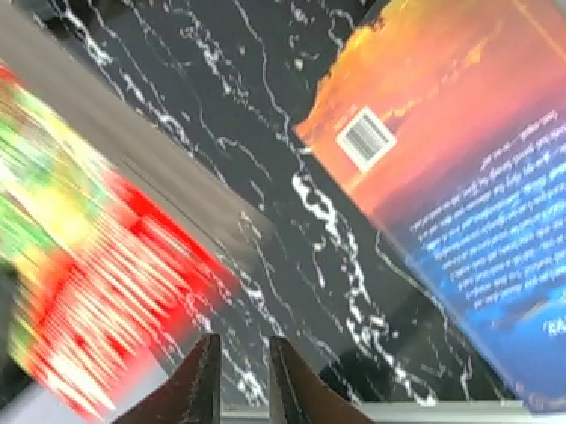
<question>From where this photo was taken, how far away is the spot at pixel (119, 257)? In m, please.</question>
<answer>0.195 meters</answer>
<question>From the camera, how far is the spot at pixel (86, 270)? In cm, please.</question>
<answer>20.4 centimeters</answer>
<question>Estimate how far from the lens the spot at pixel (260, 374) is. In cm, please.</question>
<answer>63.7 centimeters</answer>
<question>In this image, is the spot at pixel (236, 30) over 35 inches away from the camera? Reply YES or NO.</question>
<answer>NO</answer>
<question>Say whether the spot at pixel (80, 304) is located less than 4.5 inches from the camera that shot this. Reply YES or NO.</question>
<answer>NO</answer>
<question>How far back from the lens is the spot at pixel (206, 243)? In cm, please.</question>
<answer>18.0 centimeters</answer>
